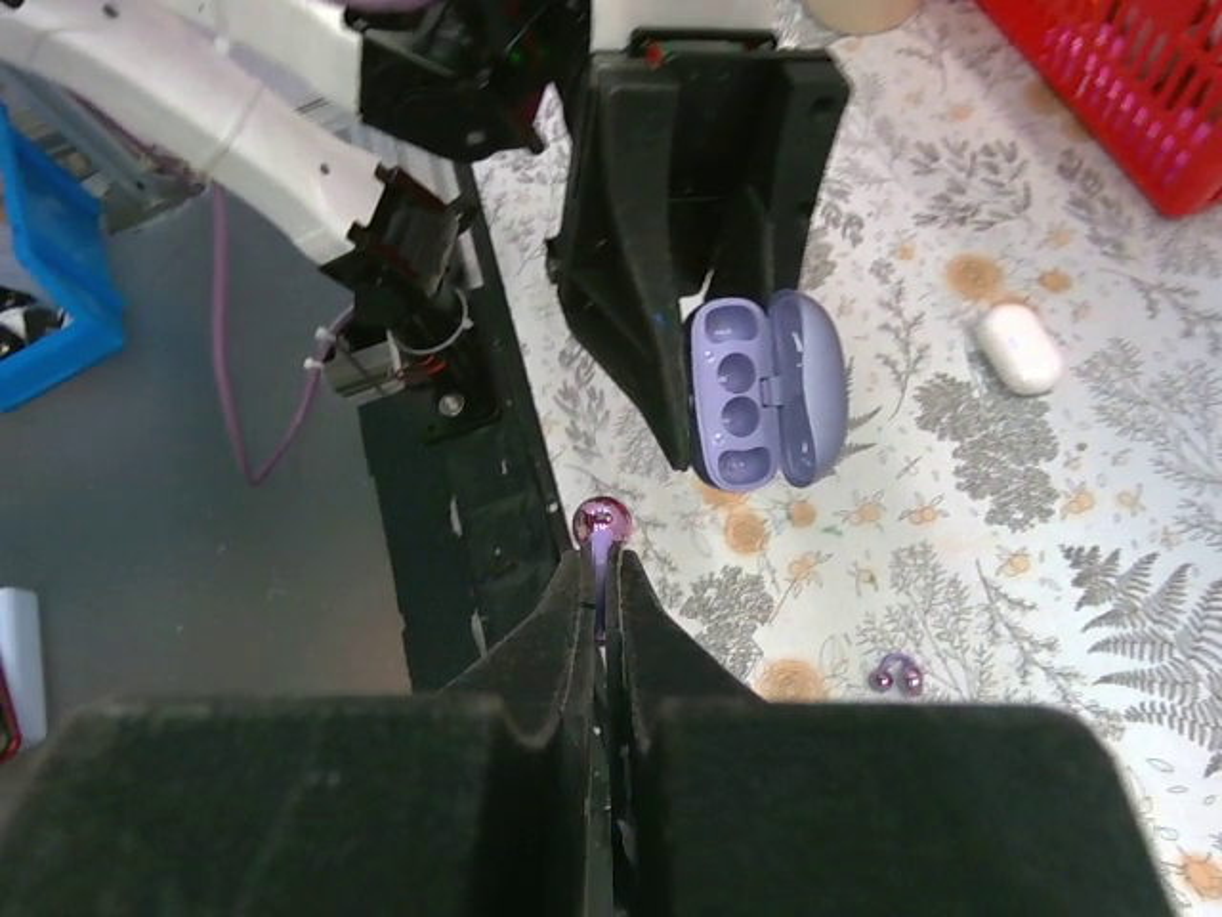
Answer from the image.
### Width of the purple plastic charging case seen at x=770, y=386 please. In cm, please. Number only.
4.7

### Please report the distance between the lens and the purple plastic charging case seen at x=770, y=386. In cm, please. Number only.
24.5

